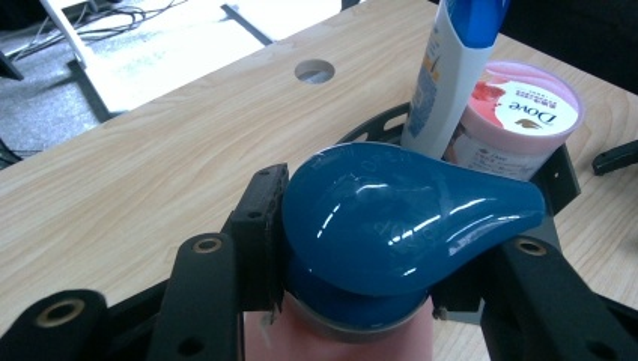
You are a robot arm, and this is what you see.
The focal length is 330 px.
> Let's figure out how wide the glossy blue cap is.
46 mm
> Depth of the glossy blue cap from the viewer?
70 mm
